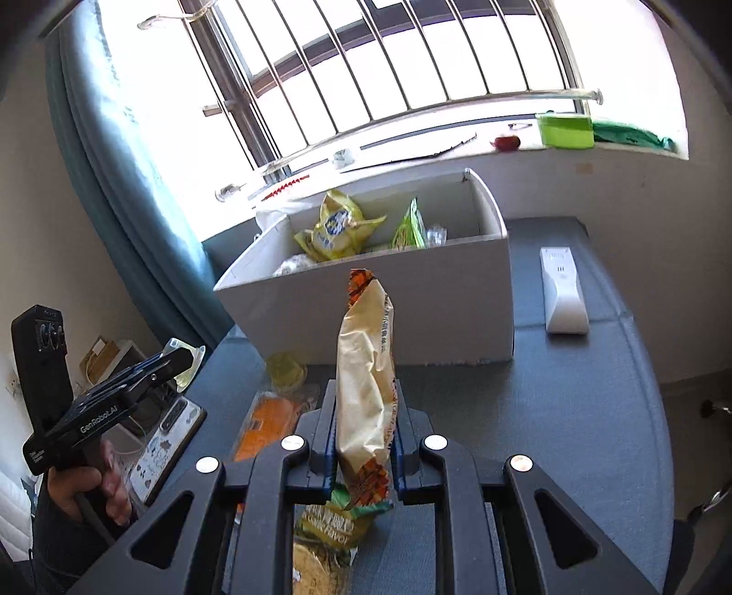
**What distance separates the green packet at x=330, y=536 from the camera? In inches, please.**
5.3 inches

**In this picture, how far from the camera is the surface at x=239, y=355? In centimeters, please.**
38.5 centimeters

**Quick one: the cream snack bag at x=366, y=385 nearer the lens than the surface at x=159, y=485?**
yep

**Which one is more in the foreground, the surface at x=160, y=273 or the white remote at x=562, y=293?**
the white remote at x=562, y=293

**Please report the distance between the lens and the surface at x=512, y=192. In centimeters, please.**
37.9 centimeters

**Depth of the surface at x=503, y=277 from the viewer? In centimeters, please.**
17.3 centimeters

